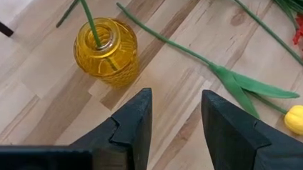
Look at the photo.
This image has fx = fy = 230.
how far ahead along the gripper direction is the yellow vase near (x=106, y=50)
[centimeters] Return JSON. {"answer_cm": 13.4}
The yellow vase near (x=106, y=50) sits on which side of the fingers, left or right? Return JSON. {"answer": "left"}
